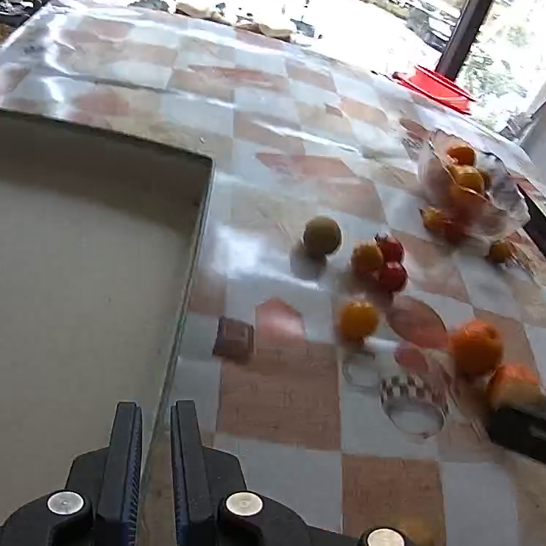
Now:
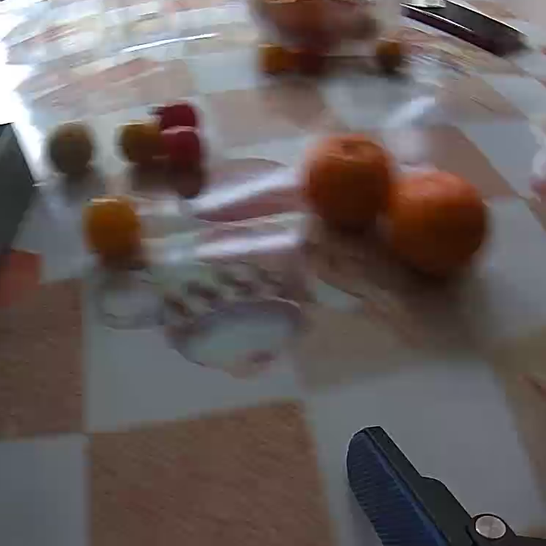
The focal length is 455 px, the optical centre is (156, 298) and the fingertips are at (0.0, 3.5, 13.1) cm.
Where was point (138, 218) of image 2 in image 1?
[375, 322]
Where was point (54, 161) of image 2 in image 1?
[304, 240]
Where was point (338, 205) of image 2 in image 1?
[469, 361]
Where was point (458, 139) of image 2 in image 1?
[521, 334]
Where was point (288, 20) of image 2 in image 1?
[456, 199]
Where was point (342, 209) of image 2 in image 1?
[470, 364]
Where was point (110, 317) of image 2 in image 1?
[352, 381]
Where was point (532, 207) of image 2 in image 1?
out of view
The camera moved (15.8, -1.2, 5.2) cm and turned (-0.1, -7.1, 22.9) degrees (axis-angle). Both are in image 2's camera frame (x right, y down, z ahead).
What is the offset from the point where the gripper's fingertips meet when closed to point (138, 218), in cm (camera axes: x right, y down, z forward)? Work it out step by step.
In image 1: (375, 322)
Lens distortion: too large to triangulate
Depth by eye ~ 17.3 cm
Right of the camera = (x - centre x) * depth / focal length = (138 - 156) * 17.3 / 455 = -0.7 cm
Down from the camera = (y - centre y) * depth / focal length = (218 - 298) * 17.3 / 455 = -3.0 cm
Offset = (right, down, depth) - fingertips = (-0.7, -3.0, 17.3) - (0.0, 3.5, 13.1) = (-0.7, -6.5, 4.2) cm
Would the fingertips close on that exact spot? no
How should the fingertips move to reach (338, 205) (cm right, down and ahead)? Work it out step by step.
In image 1: (469, 361)
Lens distortion: too large to triangulate
Depth by eye ~ 15.5 cm
Right of the camera ~ 6.7 cm
Down from the camera ~ -3.4 cm
Offset = (right, down, depth) - fingertips = (6.7, -3.4, 15.5) - (0.0, 3.5, 13.1) = (6.7, -6.9, 2.4) cm
Would the fingertips close on that exact spot? no
